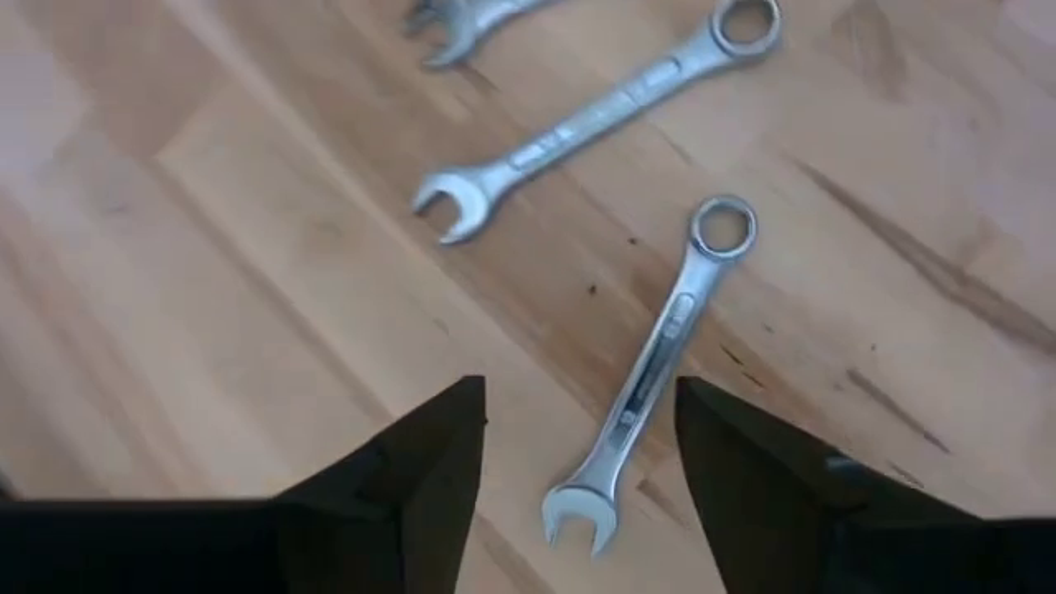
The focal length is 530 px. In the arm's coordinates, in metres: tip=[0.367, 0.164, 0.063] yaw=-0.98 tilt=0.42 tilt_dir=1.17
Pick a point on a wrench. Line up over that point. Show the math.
Wrench: at (654, 388)
Going straight down, the gripper lands at: (610, 355)
Offset right in the picture ≈ 0.014 m
Offset up in the picture ≈ -0.009 m
Picture right, in the arm's axes = (cos(yaw), sin(yaw)) = (cos(-0.98), sin(-0.98)) = (0.557, -0.830)
Picture up, in the arm's axes = (-sin(yaw), cos(yaw)) = (0.830, 0.557)
Move = offset right × picture right + offset up × picture up = 0.014 × (0.557, -0.830) + (-0.009) × (0.830, 0.557) = (0.000, -0.017) m
New position = tip + move = (0.367, 0.164) + (0.000, -0.017) = (0.367, 0.147) m
Distance to move = √(0.000² + (-0.017)²) = 0.017 m
Lined up before the move (within 0.02 m)? 0.017 < 0.02, so yes
